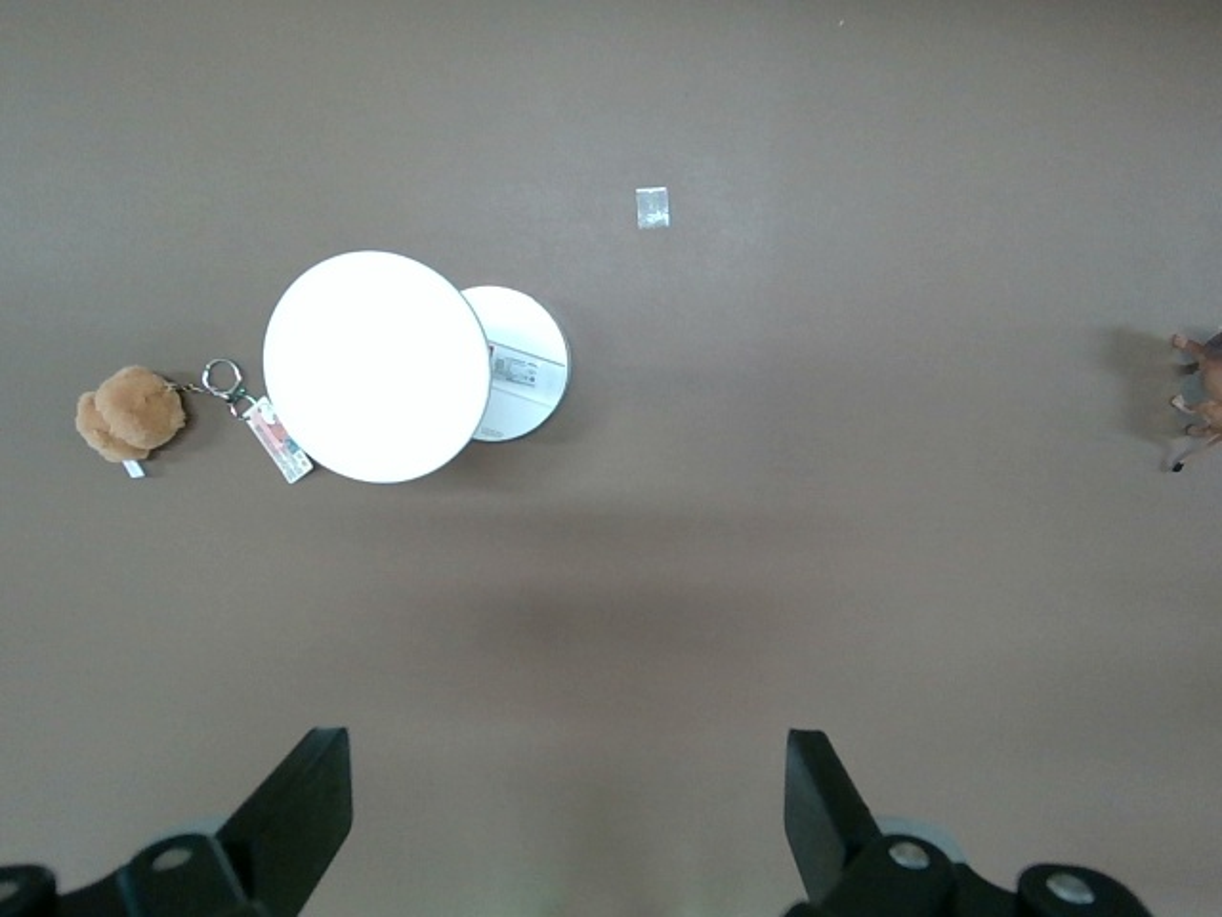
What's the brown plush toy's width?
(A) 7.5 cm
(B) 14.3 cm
(A)
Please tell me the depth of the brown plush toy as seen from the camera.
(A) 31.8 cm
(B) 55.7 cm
(B)
